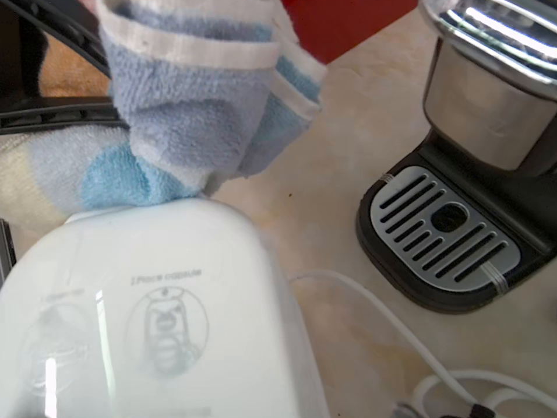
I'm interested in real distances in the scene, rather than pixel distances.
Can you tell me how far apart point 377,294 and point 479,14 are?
226mm

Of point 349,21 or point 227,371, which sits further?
point 349,21

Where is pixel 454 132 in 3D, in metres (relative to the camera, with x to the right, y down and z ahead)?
(0.081, -0.035, 0.213)

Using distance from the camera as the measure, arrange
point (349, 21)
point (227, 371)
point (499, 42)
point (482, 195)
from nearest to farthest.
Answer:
1. point (227, 371)
2. point (499, 42)
3. point (482, 195)
4. point (349, 21)

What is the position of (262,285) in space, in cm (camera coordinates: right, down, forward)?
(-0.5, 1.8, 10.0)

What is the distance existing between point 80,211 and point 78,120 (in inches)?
1.13

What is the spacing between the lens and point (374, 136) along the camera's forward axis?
416 millimetres

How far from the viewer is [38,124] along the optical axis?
12.1 cm

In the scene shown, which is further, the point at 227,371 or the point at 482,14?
the point at 482,14

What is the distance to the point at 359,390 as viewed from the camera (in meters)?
0.31

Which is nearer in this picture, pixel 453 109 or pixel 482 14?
pixel 482 14

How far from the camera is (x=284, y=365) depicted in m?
0.09

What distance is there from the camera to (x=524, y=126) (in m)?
0.18

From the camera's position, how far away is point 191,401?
0.09m

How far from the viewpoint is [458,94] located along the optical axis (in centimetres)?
19.8

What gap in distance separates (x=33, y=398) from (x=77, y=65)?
93 millimetres

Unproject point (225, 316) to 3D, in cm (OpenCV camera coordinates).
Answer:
(-1.4, 2.5, 9.5)

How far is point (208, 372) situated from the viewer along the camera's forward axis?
88 millimetres

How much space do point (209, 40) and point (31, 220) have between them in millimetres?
85

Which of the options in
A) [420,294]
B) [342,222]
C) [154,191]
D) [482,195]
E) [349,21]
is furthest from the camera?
[349,21]

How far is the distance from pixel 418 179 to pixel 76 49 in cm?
30.6

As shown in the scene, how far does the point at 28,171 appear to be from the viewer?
0.12 meters

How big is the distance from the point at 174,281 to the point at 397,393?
0.26 m
